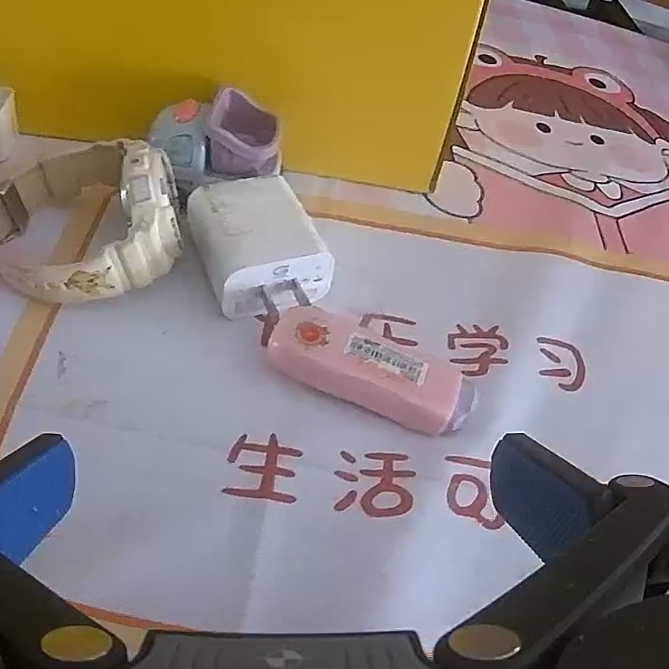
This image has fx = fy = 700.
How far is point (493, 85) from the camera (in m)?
0.43
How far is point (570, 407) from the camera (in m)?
0.25
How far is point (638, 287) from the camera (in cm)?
30.6
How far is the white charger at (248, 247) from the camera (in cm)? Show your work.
Actual size ≈ 4.6 cm
Edge pixels: (204, 266), (312, 222)
Size in the image = √((312 - 204)² + (266 - 222)²) = 117 px
Distance = focal length × actual size / size in the image = 700 × 4.6 / 117 = 27.5 cm
